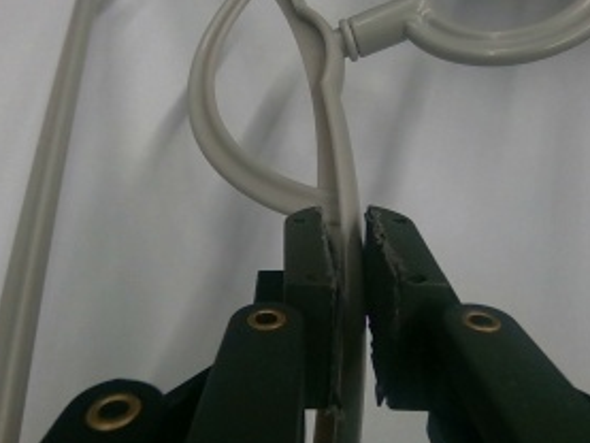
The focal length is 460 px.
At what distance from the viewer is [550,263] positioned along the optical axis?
184mm

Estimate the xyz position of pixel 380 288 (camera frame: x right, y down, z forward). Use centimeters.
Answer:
(1.5, 1.2, 8.2)

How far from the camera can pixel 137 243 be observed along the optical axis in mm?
178

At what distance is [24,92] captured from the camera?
21.3 centimetres

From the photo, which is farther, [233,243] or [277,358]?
[233,243]

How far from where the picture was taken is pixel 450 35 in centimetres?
12.8

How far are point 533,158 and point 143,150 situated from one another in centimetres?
17.6

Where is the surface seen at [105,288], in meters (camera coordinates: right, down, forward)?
(-0.068, 0.024, 0.169)

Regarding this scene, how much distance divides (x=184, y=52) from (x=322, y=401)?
20.1cm

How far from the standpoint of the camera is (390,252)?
0.273 feet

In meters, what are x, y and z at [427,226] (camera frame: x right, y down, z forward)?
(0.054, 0.002, 0.189)

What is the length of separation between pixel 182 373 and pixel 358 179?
0.341 feet

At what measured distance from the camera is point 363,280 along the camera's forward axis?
92 mm

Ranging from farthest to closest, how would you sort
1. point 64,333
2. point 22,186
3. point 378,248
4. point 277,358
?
point 22,186 > point 64,333 > point 378,248 > point 277,358

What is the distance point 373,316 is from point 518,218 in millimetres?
137

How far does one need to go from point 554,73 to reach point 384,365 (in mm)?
230

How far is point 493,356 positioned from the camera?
0.199ft

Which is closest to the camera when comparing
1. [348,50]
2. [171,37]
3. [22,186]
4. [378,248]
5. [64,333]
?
[378,248]

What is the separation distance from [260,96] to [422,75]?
0.084 meters

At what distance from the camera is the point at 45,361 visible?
0.507ft

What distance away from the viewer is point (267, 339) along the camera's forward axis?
6.5 cm

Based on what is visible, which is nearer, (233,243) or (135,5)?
(233,243)

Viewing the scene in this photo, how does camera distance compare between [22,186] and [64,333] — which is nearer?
[64,333]
